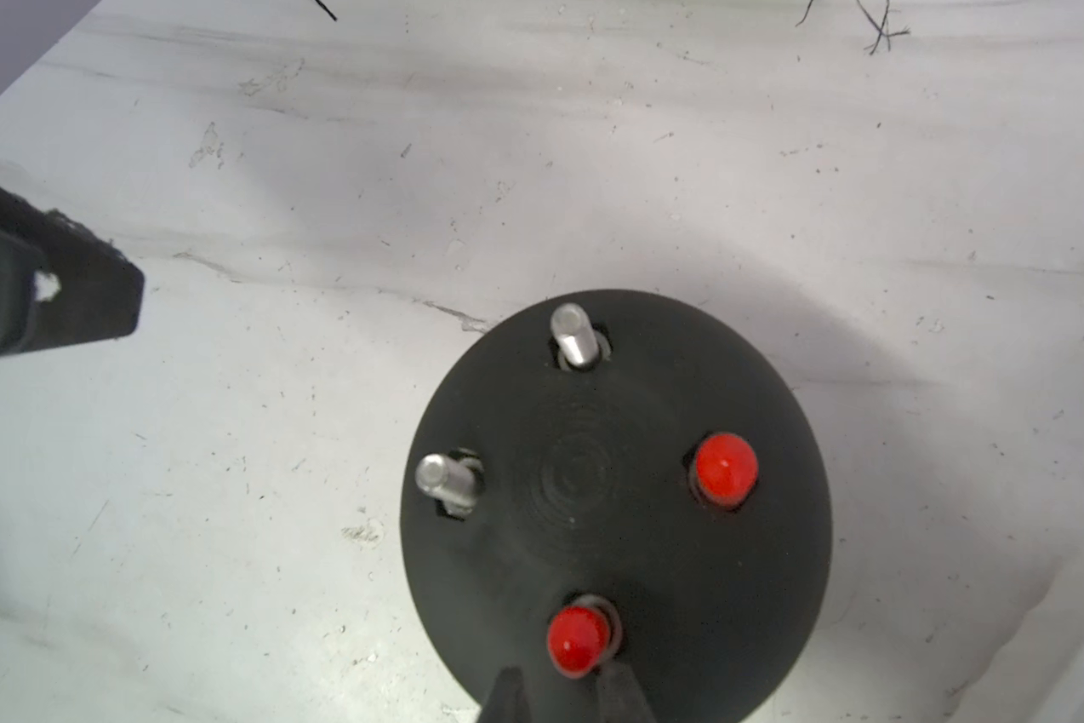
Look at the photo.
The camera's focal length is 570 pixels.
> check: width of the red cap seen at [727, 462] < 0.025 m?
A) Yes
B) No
A
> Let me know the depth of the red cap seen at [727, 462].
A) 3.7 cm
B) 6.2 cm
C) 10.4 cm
C
